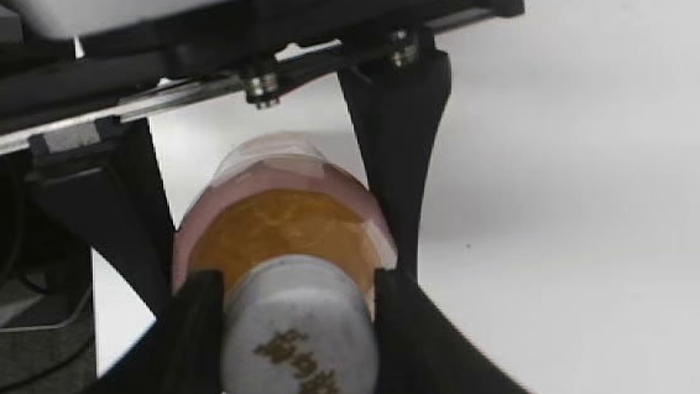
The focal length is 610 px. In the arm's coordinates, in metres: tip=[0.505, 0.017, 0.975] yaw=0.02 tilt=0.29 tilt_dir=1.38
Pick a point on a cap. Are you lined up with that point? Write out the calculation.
Cap: pixel (298, 366)
Where the gripper would land: (301, 317)
Offset right in the image ≈ -0.002 m
Offset up in the image ≈ -0.003 m
Image right, in the arm's axes = (cos(yaw), sin(yaw)) = (cos(0.02), sin(0.02)) = (1.000, 0.020)
Image up, in the arm's axes = (-sin(yaw), cos(yaw)) = (-0.020, 1.000)
Move = offset right × image right + offset up × image up = -0.002 × (1.000, 0.020) + (-0.003) × (-0.020, 1.000) = (-0.002, -0.003) m
New position = tip + move = (0.505, 0.017) + (-0.002, -0.003) = (0.503, 0.014) m
Distance to move = √((-0.002)² + (-0.003)²) = 0.004 m
Lined up (within 0.02 m)? 0.004 < 0.02, so yes
